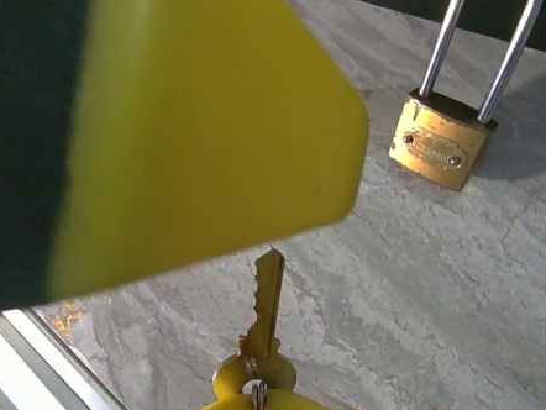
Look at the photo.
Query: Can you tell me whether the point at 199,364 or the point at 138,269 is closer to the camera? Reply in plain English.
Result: Closer: the point at 138,269
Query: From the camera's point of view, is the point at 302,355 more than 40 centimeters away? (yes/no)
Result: no
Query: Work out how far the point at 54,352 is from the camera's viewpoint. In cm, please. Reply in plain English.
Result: Around 22.5 centimeters.
